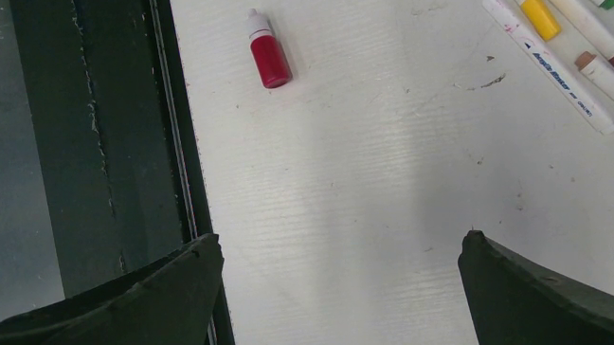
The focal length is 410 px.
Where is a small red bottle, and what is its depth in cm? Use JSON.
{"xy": [268, 56], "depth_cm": 29.5}
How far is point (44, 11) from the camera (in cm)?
35.2
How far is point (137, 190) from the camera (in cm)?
34.7
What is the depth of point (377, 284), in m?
0.310
